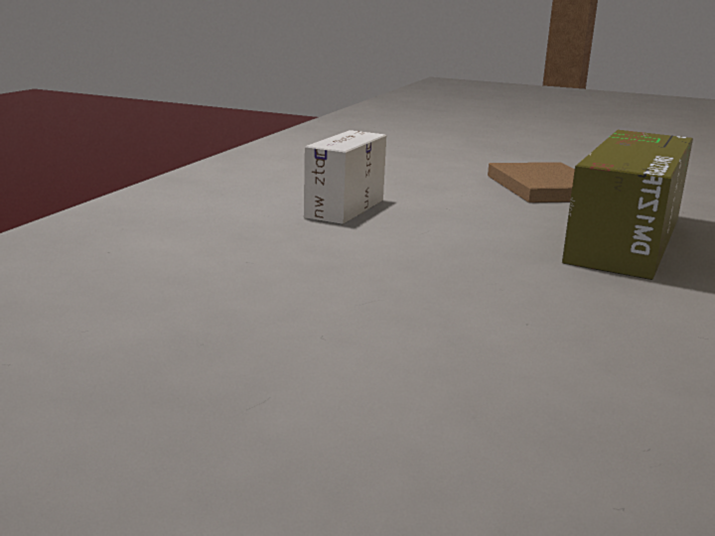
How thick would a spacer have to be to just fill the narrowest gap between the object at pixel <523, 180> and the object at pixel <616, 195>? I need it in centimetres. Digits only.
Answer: 1.9
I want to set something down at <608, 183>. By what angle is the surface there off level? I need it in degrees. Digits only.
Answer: 90
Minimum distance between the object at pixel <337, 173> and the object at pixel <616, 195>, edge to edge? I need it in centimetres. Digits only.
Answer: 13.8
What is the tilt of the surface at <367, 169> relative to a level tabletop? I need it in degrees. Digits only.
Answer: 90
